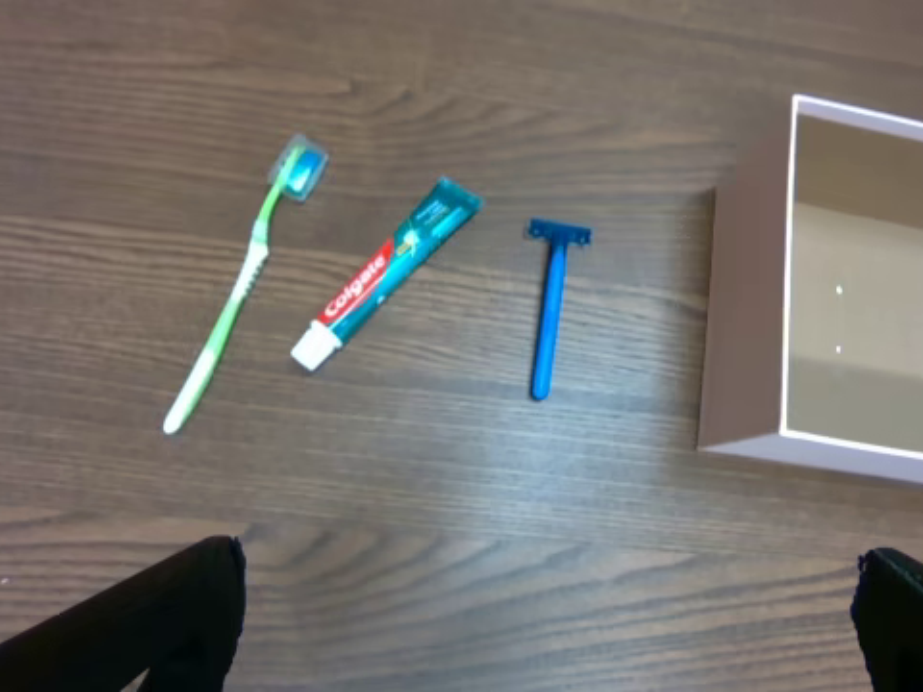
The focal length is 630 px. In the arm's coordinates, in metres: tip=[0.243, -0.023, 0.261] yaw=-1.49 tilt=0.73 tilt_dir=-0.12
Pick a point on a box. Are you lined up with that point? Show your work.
Box: at (908, 345)
Spot straight below the gripper: (470, 524)
Offset right in the picture ~ 0.294 m
Offset up in the picture ~ 0.119 m
Picture right, in the arm's axes = (cos(yaw), sin(yaw)) = (cos(-1.49), sin(-1.49)) = (0.081, -0.997)
Picture up, in the arm's axes = (-sin(yaw), cos(yaw)) = (0.997, 0.081)
Move = offset right * picture right + offset up * picture up = 0.294 * (0.081, -0.997) + 0.119 * (0.997, 0.081) = (0.142, -0.283) m
Target = tip + move = (0.243, -0.023) + (0.142, -0.283) = (0.385, -0.306) m
Distance to move = sqrt(0.142**2 + (-0.283)**2) = 0.317 m
Lined up (within 0.02 m)? 0.317 >= 0.02, so no
